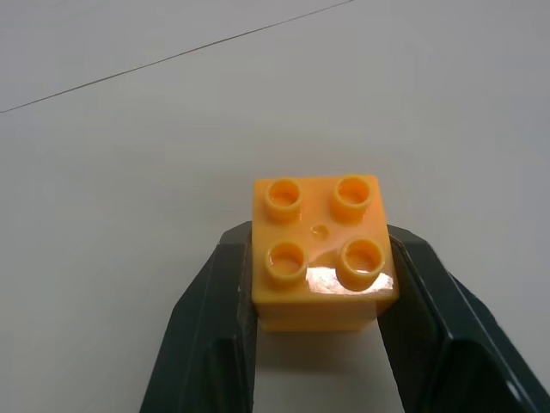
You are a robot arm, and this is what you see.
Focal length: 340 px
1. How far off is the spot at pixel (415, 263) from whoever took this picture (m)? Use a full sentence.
The distance between the lens and the spot at pixel (415, 263) is 0.070 m.
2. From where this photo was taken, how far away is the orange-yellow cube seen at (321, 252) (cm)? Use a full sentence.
The estimated depth of the orange-yellow cube seen at (321, 252) from the camera is 7.6 cm.
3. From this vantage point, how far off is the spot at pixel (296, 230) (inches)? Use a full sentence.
The estimated depth of the spot at pixel (296, 230) from the camera is 3.1 in.
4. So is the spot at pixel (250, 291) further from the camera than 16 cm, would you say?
No
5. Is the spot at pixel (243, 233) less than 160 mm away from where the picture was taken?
Yes
